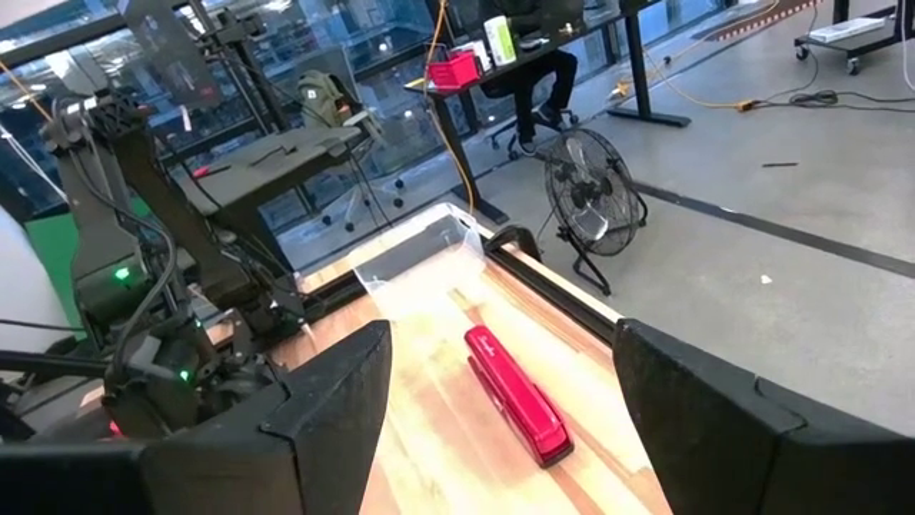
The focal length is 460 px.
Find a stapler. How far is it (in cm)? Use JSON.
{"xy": [522, 402], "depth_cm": 43.9}
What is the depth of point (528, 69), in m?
2.795
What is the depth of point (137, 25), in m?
1.218
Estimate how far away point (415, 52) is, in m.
3.744
